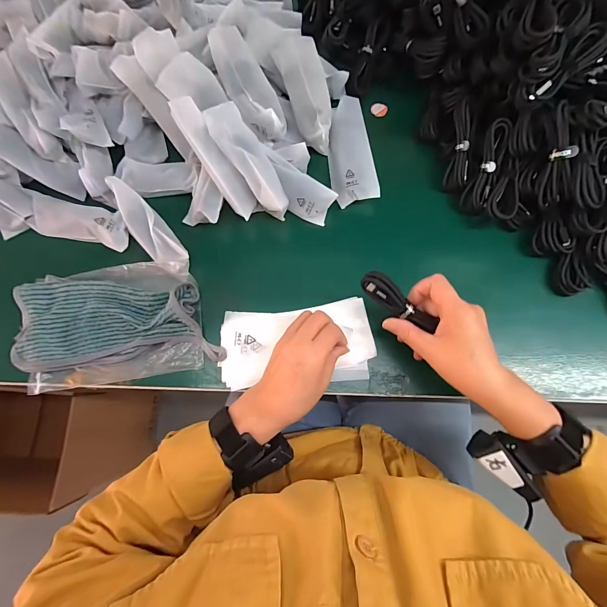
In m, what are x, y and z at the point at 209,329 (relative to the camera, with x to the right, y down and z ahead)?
(-0.138, 0.037, 0.458)

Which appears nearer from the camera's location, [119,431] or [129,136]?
[129,136]

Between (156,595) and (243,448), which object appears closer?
(156,595)

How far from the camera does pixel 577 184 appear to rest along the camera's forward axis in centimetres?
35.0

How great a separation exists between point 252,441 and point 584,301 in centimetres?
43.1

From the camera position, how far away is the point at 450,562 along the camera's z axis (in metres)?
0.192

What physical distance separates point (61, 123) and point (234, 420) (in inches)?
16.68

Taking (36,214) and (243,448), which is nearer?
(243,448)

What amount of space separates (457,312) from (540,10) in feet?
1.155

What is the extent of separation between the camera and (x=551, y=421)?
28.0 cm

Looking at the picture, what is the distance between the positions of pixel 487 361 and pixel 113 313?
0.421 m

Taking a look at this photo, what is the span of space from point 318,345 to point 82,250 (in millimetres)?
527

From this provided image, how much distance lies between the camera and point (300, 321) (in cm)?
34.1

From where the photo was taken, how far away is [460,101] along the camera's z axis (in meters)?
0.396

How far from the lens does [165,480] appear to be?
28.1cm

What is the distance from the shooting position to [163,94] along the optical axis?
392 millimetres

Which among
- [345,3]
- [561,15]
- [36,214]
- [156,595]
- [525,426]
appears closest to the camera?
[156,595]

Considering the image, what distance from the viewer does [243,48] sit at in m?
0.401

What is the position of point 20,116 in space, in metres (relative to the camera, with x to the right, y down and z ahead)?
(-0.356, -0.235, 0.393)

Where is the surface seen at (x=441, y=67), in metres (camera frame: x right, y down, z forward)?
(0.187, -0.319, 0.424)

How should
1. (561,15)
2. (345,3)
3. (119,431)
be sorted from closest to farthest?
(561,15) → (345,3) → (119,431)

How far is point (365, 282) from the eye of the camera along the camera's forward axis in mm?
327

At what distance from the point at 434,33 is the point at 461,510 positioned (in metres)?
0.537
